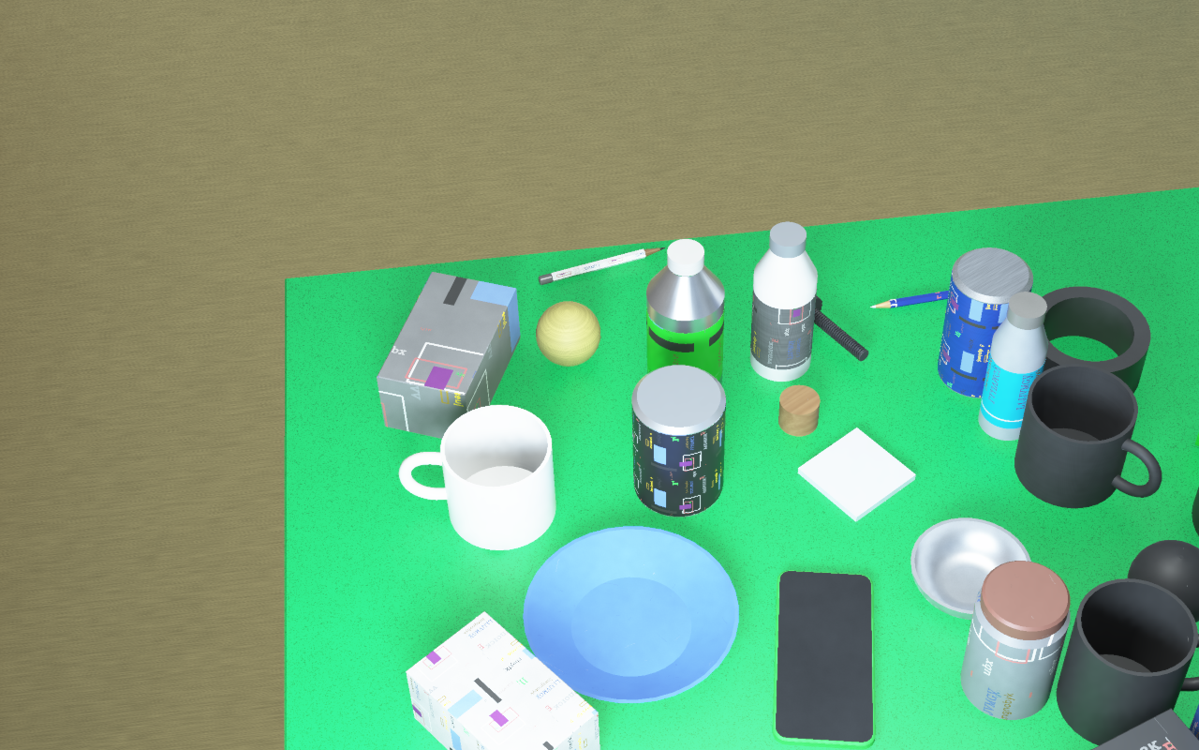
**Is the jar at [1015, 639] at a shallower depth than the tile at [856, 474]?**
yes

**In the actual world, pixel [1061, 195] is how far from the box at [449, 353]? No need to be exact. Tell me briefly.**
The estimated distance from the box at [449, 353] to pixel [1061, 195] is 1.4 m.

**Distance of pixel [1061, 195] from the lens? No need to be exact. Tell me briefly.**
Along the camera's viewing axis, pixel [1061, 195] is 2.7 m out.

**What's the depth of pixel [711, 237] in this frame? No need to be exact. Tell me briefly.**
Pixel [711, 237] sits 1.7 m from the camera.

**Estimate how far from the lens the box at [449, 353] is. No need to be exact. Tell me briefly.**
The box at [449, 353] is at a depth of 1.6 m.

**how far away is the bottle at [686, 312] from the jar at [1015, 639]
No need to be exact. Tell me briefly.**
A string stretched from the jar at [1015, 639] to the bottle at [686, 312] would measure 0.4 m.

